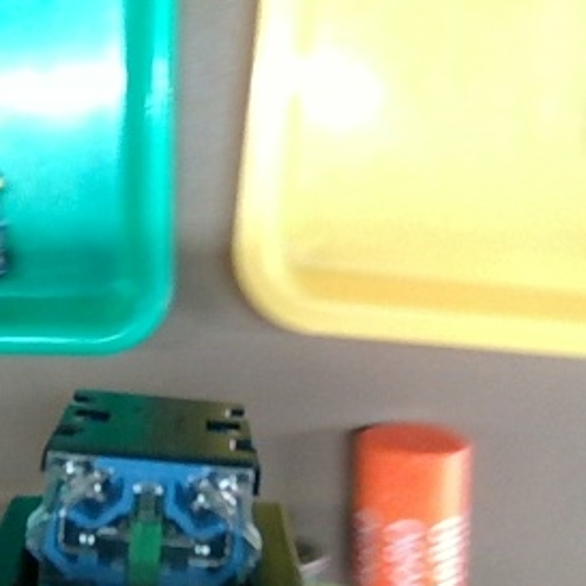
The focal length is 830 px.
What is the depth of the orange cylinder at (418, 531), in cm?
34.9
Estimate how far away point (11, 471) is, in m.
0.37
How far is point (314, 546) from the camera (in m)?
0.39
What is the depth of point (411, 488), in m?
0.35
